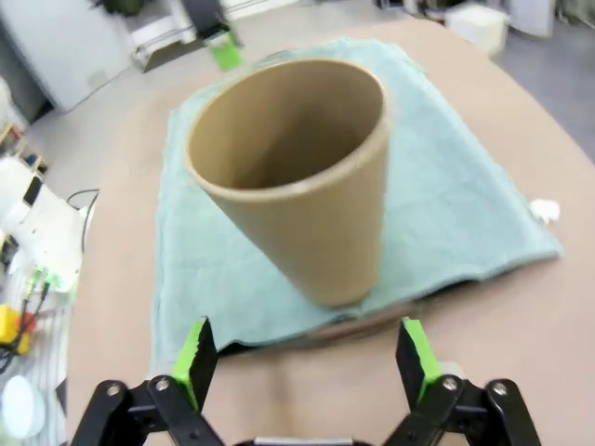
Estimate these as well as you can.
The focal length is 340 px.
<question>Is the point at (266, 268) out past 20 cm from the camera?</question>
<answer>Yes</answer>
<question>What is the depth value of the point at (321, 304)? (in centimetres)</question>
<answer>About 23.7 cm</answer>
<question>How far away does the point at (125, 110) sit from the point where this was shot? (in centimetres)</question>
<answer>About 255.5 cm</answer>
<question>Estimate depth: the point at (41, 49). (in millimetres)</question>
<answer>About 2456 mm</answer>
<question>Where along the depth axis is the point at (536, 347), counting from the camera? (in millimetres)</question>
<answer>About 191 mm</answer>
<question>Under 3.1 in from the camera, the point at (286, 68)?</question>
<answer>No</answer>
